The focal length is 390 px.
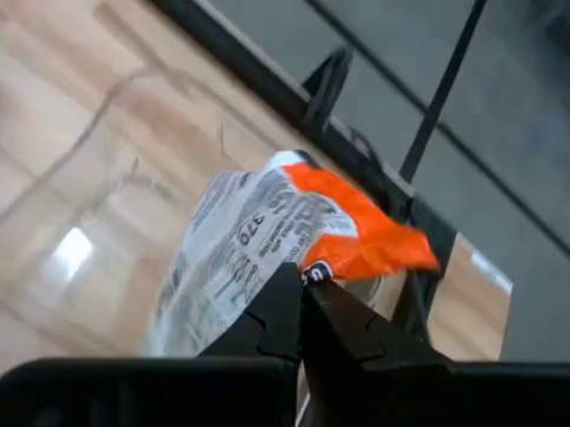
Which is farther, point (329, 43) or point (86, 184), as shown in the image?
point (329, 43)

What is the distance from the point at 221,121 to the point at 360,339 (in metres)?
0.29

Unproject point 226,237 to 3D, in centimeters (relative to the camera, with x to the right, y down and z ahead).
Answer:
(-2.2, 0.9, 14.3)

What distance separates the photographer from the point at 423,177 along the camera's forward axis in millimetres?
1859

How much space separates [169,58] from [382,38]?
196.2 cm

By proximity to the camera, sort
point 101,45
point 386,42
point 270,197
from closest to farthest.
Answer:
point 270,197, point 101,45, point 386,42

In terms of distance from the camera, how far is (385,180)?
37.6 cm

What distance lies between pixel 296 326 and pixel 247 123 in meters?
0.29

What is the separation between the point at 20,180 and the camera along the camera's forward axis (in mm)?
237

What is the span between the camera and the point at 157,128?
0.29 m

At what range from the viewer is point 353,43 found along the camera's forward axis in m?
1.88

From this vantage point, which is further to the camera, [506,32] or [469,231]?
[506,32]

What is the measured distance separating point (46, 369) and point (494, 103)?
2766 mm

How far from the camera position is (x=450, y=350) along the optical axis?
1.253 feet

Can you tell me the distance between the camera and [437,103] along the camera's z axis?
2.09 metres

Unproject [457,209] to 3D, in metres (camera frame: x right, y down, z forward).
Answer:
(0.839, -0.020, 1.925)

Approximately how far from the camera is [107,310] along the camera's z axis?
0.790ft
